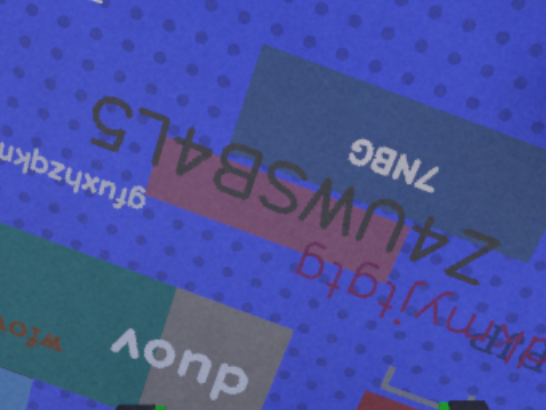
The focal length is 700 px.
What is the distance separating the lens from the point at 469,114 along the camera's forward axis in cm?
19.5

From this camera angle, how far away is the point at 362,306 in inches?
8.82

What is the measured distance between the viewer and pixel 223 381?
24.3 centimetres

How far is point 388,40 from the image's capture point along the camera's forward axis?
190 millimetres

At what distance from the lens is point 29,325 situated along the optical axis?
24.6 centimetres

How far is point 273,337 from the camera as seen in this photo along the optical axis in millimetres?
233
